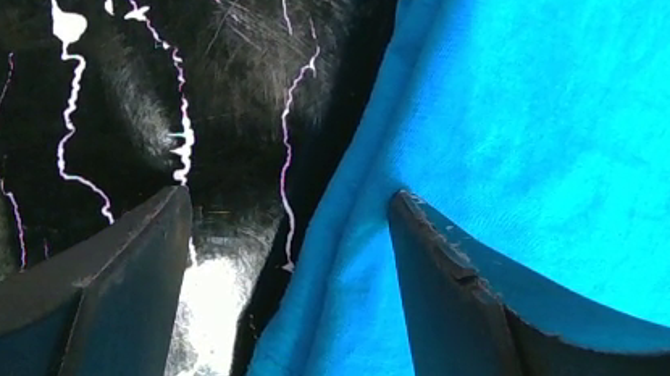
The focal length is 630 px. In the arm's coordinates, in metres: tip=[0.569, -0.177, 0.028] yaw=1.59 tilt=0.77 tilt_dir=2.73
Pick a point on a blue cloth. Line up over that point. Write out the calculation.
Blue cloth: at (591, 94)
Going straight down, the gripper lands at: (267, 190)
Error right in the picture ≈ 0.073 m
Error up in the picture ≈ 0.026 m
Picture right, in the arm's axes = (cos(yaw), sin(yaw)) = (cos(1.59), sin(1.59)) = (-0.019, 1.000)
Picture up, in the arm's axes = (-sin(yaw), cos(yaw)) = (-1.000, -0.019)
Move = error right × picture right + error up × picture up = 0.073 × (-0.019, 1.000) + 0.026 × (-1.000, -0.019) = (-0.027, 0.073) m
Goal = tip + move = (0.569, -0.177) + (-0.027, 0.073) = (0.542, -0.104) m
Distance to move = √((-0.027)² + 0.073²) = 0.078 m
Lined up to begin with (within 0.02 m)? 0.078 ≥ 0.02, so no
